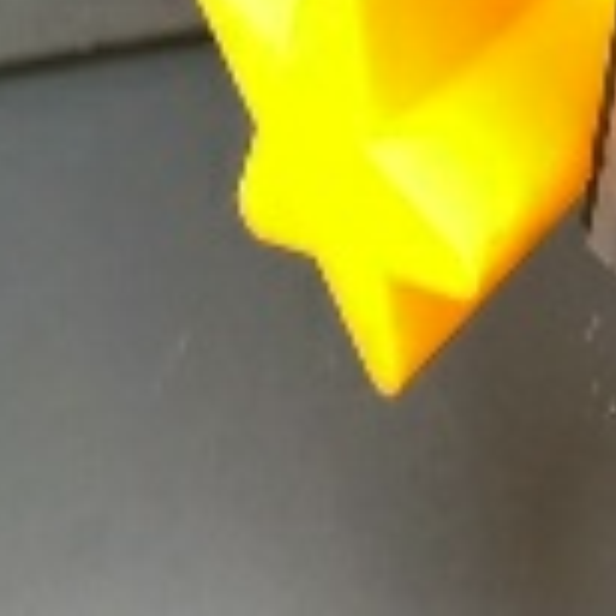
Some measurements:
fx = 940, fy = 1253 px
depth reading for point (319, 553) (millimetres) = 254
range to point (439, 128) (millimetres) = 123
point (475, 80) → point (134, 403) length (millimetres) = 172
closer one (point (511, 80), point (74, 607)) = point (511, 80)
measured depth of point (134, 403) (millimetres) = 277
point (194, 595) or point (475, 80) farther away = point (194, 595)
